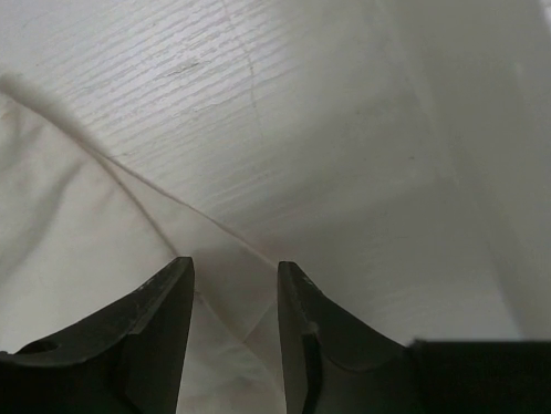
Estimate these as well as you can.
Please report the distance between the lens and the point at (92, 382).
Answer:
6.0 centimetres.
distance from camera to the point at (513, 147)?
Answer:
15.1 centimetres.
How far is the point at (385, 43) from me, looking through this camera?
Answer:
14.5 centimetres.
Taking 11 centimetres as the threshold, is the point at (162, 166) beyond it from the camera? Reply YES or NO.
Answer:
YES.
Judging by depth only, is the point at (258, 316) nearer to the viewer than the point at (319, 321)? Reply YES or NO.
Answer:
NO.
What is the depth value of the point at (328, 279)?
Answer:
16.1 centimetres.
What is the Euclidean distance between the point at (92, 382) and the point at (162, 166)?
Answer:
10.4 centimetres.
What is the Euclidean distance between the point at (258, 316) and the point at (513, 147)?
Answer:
10.8 centimetres.
